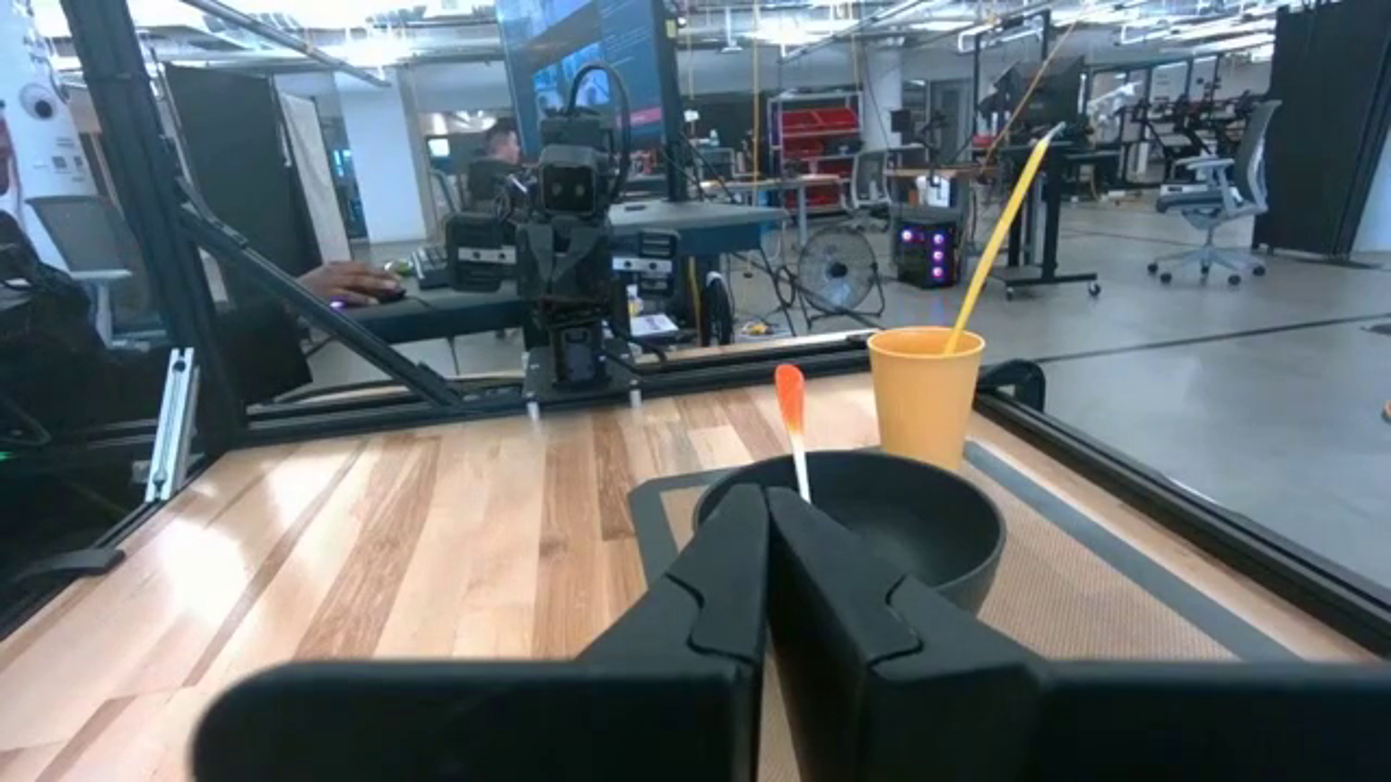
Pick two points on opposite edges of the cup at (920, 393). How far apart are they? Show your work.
Actual span ≈ 6.8 cm
Opposite edges: (875, 384), (971, 403)
Span in pixels = √((971 - 875)² + (403 - 384)²) = 98 px
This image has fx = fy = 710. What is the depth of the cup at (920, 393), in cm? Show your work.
Distance = focal length × actual span / span in pixels = 710 × 6.8 / 98 = 49.3 cm
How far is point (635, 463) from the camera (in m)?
0.61
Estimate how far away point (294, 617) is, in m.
0.42
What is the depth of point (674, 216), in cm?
120.2
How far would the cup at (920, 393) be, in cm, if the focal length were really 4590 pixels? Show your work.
Distance = focal length × actual span / span in pixels = 4590 × 6.8 / 98 = 318.5 cm
